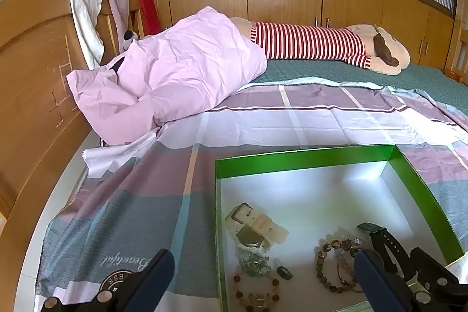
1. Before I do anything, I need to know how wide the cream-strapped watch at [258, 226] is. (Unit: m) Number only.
0.064
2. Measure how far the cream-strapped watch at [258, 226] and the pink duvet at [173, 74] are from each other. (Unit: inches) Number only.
17.1
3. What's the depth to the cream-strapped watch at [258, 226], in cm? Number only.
23.4
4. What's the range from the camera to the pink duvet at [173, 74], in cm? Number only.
45.3
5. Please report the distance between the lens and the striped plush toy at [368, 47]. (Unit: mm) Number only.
766
